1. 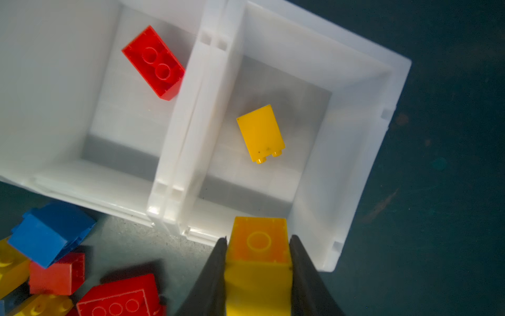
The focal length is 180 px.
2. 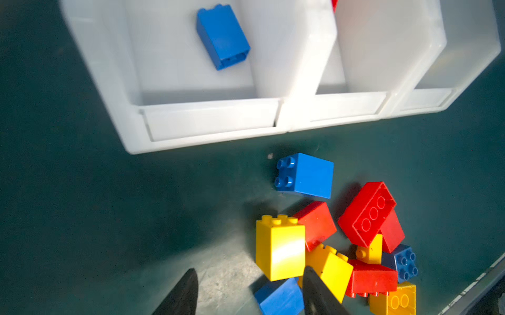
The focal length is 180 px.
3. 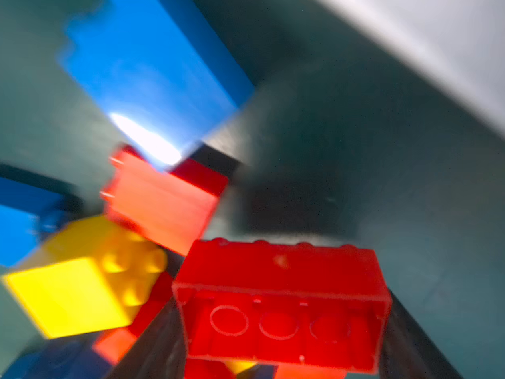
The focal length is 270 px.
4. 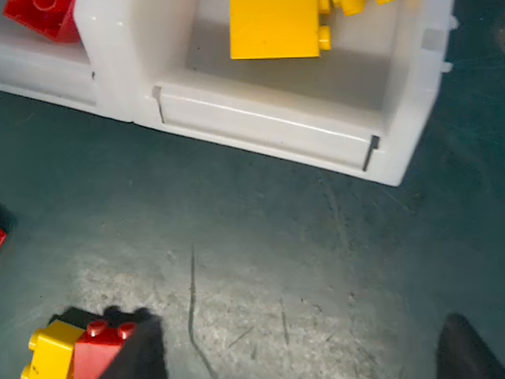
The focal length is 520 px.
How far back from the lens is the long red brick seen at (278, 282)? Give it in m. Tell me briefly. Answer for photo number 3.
I'd estimate 0.082 m.
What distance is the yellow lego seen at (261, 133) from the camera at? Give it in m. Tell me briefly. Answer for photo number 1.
0.158 m.
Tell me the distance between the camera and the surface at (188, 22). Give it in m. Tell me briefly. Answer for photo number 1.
0.158 m, roughly.
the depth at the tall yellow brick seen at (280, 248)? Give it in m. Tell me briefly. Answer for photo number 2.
The depth is 0.140 m.
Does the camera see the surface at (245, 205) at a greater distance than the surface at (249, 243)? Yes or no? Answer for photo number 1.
yes
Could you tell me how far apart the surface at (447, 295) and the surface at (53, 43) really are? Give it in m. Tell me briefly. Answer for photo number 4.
Straight line: 0.220 m.
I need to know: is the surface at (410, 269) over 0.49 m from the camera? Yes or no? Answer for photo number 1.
no
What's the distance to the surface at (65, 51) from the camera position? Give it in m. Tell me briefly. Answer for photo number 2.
I'd say 0.126 m.
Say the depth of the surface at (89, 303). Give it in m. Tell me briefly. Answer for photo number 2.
0.122 m, roughly.
